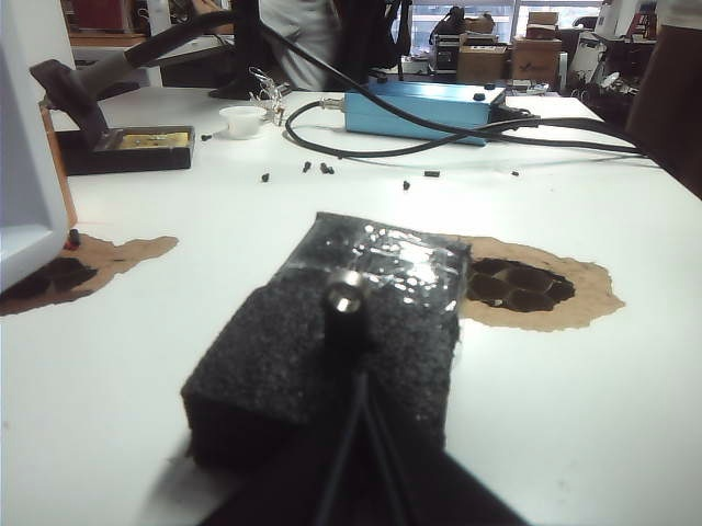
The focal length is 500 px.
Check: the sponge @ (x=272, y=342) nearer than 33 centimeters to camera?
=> yes
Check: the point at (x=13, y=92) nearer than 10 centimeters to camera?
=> no
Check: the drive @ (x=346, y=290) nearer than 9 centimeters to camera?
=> no
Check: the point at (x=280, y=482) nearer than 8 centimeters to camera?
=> yes
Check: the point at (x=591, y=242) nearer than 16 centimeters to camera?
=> no
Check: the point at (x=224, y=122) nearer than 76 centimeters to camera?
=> yes
